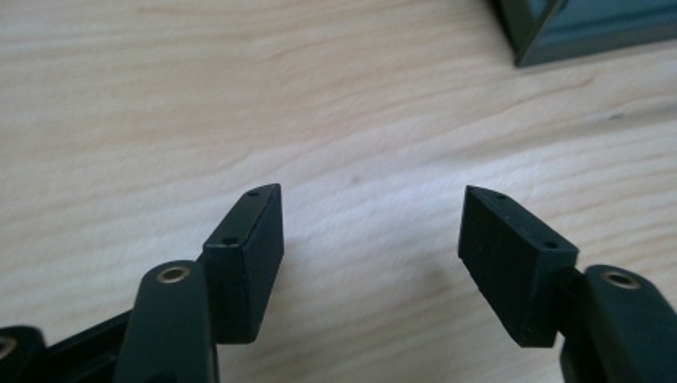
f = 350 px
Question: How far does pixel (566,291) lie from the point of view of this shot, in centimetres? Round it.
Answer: 6

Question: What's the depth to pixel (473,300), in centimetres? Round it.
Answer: 11

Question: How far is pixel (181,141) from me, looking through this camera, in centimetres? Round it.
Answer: 13

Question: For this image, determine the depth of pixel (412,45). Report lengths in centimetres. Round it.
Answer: 16

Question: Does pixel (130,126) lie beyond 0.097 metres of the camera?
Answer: yep

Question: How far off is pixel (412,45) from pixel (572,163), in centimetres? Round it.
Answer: 9

